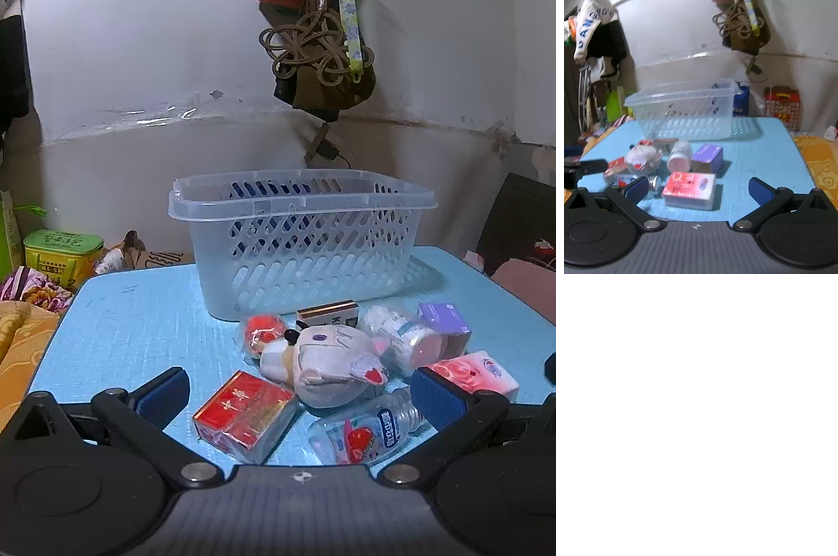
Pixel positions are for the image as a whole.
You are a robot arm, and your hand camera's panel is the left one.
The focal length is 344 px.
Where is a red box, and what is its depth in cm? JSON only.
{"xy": [244, 410], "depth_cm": 21.1}
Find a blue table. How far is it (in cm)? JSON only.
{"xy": [129, 324], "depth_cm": 33.6}
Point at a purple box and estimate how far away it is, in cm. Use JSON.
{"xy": [444, 321], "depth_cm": 28.4}
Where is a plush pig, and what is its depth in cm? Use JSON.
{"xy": [326, 361], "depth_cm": 21.7}
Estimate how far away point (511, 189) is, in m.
1.15
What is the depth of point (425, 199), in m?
0.34
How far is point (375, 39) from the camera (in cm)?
90.8
